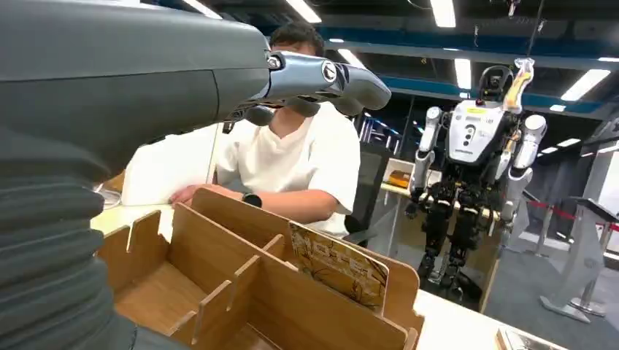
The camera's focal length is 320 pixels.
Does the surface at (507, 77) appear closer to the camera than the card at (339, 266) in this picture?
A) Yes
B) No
B

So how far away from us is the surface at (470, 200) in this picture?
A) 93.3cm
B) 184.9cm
B

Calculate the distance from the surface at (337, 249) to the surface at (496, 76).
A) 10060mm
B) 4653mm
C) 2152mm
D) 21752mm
C

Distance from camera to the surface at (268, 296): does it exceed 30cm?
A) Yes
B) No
B

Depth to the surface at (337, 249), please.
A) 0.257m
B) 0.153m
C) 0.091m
B

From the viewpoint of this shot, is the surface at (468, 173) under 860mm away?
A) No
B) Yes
A

